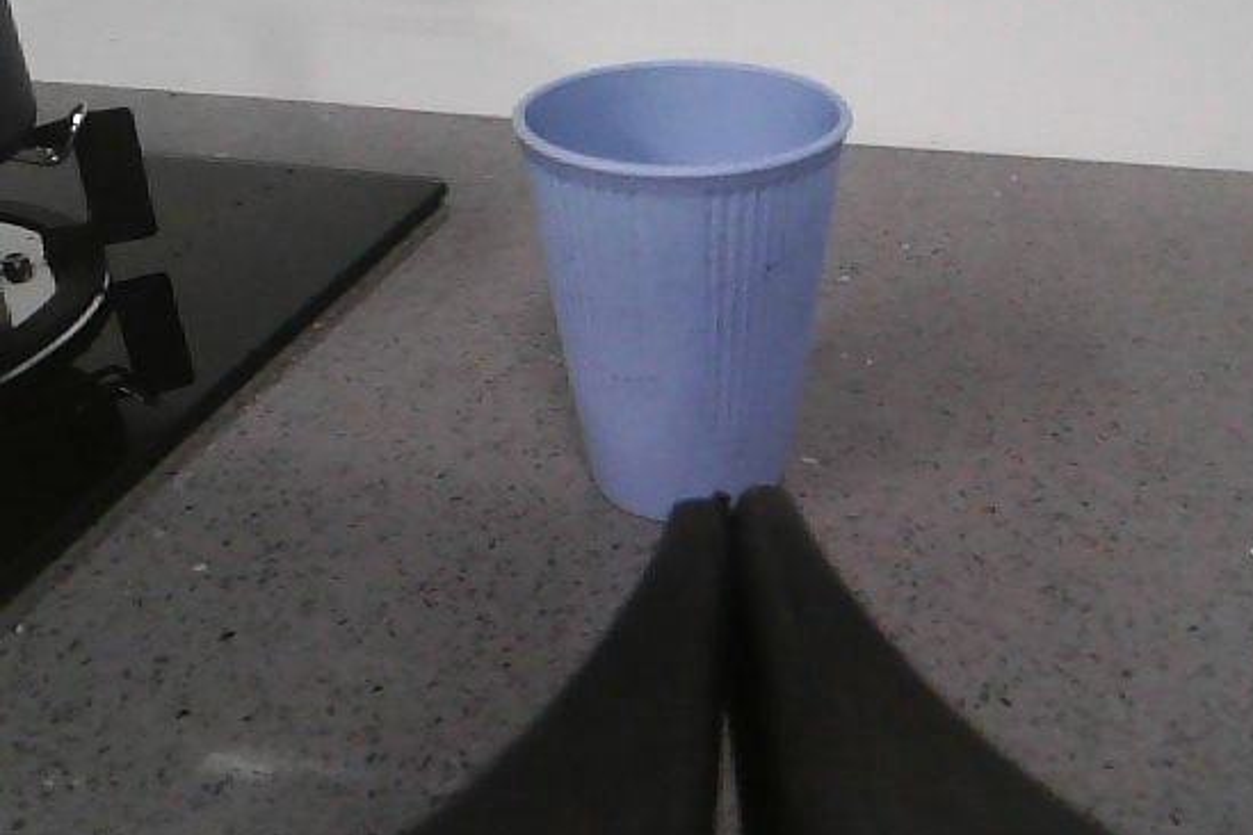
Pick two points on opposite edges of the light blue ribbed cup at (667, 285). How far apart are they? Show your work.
Actual size ≈ 6.7 cm
Edges: (556, 309), (822, 252)
Size in pixels = sqrt((822 - 556)^2 + (309 - 252)^2) = 272 px
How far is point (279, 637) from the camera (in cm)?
26.1
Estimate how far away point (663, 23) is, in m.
0.558
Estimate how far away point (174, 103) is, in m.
0.595
